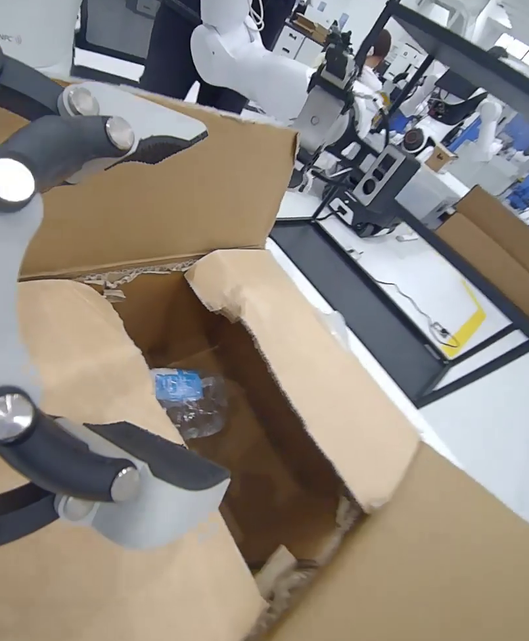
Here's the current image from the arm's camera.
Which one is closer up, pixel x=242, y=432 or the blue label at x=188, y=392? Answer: The blue label at x=188, y=392 is closer to the camera.
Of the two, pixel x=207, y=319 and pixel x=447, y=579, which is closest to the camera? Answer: Going with pixel x=447, y=579.
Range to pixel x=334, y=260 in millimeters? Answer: About 1112 mm from the camera.
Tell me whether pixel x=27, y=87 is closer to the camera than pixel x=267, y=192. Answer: Yes
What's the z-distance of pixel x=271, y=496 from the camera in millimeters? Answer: It's about 336 mm away.
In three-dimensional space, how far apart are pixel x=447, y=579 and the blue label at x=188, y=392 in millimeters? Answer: Roughly 231 mm in a straight line.
